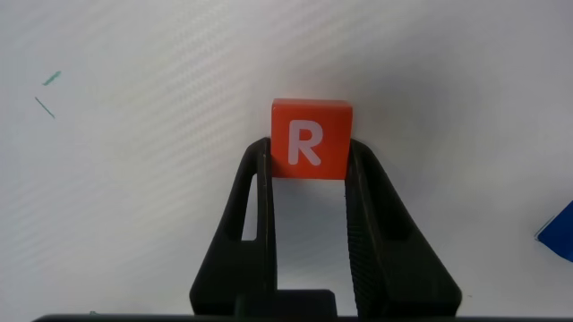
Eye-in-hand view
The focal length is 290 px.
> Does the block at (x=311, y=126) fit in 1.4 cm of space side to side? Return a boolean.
False
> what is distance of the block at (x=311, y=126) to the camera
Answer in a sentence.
Along the camera's viewing axis, the block at (x=311, y=126) is 4.2 in out.
